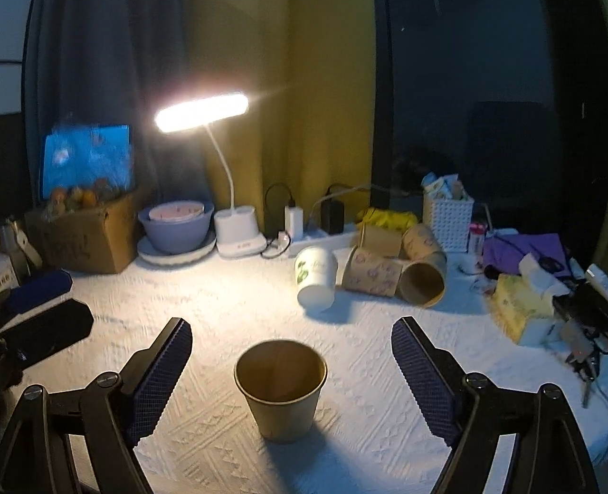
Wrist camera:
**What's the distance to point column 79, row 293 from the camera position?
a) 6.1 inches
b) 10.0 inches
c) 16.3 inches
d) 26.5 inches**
c)

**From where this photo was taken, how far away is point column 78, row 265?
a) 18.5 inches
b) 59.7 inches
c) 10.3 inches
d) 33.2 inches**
a)

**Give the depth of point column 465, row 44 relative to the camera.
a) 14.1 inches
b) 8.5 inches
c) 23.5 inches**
c)

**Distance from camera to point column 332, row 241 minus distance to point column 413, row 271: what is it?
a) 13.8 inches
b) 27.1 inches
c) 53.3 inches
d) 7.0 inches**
d)

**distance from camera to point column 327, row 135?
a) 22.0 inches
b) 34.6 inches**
a)

